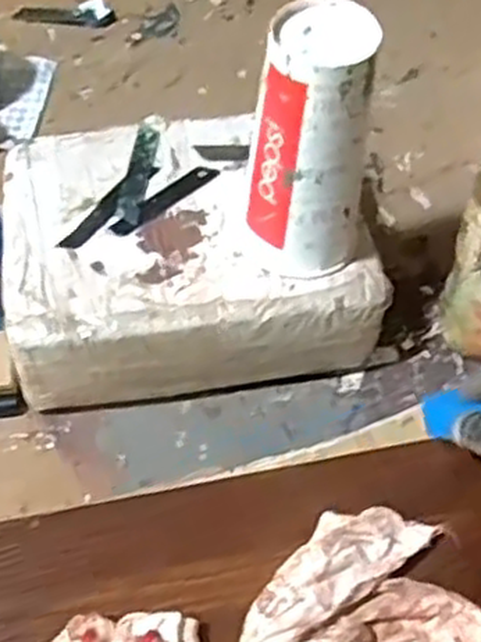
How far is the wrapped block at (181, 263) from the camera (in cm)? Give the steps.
Edge pixels: (2, 280), (390, 283)
Real span ≈ 30.9 cm
Apparent span = √((390 - 2)² + (283 - 280)²) = 388 px
Focal length ≈ 870 px
Distance = focal length · real span / apparent span = 870 · 30.9 / 388 = 69.3 cm
